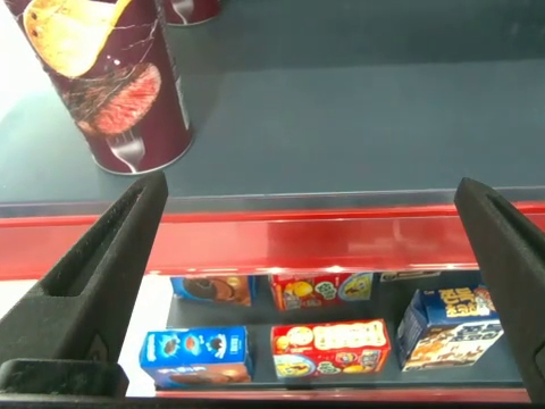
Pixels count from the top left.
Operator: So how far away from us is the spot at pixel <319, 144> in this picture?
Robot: 23.7 cm
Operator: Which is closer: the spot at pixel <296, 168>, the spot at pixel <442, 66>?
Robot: the spot at pixel <296, 168>
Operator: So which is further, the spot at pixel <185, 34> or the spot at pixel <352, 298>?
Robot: the spot at pixel <352, 298>
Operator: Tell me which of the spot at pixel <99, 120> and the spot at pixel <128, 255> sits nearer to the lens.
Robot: the spot at pixel <128, 255>
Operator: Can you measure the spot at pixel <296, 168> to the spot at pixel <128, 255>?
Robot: 14.0 cm
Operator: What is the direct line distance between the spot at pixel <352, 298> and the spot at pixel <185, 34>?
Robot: 44.3 cm
